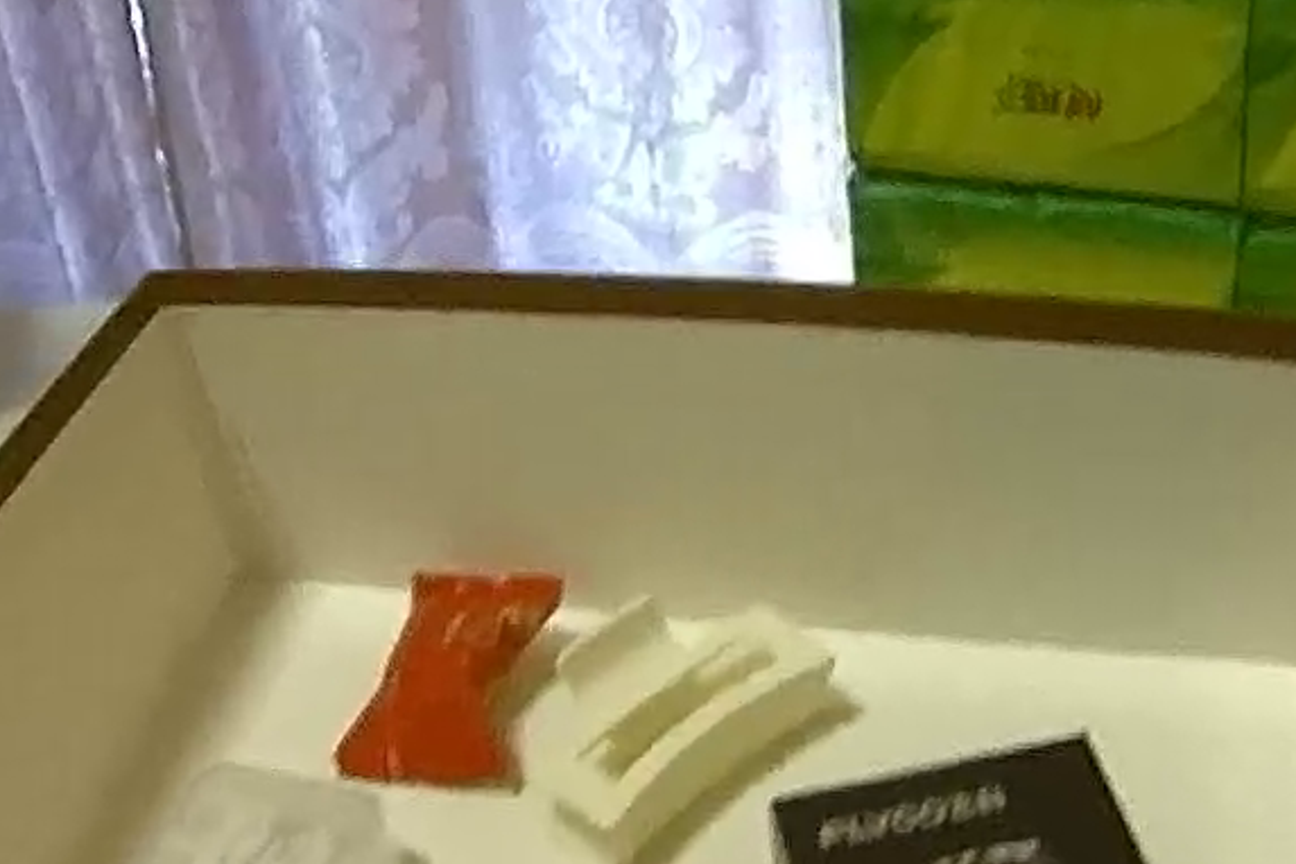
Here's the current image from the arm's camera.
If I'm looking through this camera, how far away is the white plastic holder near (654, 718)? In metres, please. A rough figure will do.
I'd estimate 0.45 metres.
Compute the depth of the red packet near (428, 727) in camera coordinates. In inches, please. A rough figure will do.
Roughly 18 inches.
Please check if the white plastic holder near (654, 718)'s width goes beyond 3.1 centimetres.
Yes
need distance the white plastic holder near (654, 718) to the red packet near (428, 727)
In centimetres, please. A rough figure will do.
My estimate is 6 centimetres.
